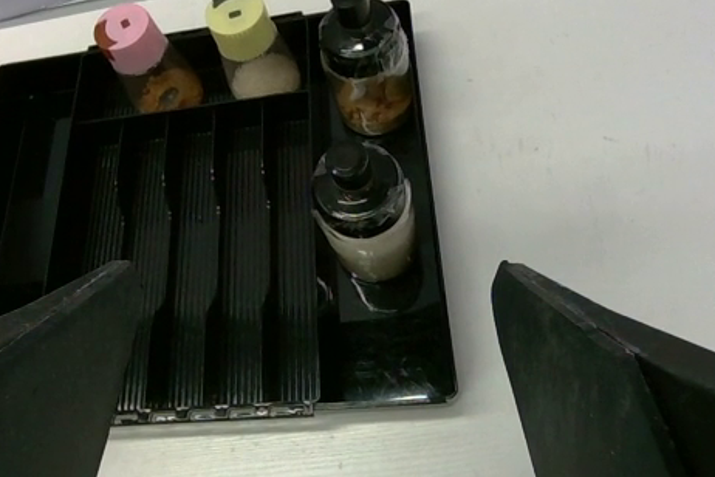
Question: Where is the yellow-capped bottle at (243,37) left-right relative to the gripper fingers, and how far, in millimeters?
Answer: 53 millimeters left

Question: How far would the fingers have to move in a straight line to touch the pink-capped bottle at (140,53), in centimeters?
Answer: 38 centimeters

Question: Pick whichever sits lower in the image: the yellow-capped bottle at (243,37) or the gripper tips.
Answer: the gripper tips

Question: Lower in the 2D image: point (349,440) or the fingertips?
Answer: point (349,440)

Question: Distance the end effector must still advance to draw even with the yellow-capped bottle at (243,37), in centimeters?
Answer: 30 centimeters

